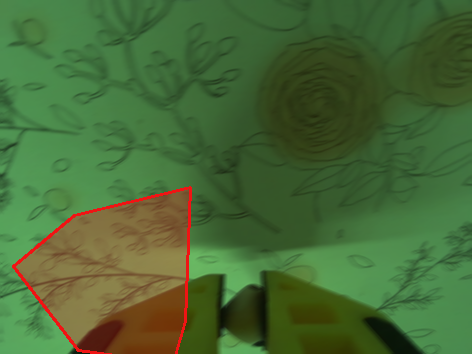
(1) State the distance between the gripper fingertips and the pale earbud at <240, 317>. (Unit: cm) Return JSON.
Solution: {"result_cm": 0.9}
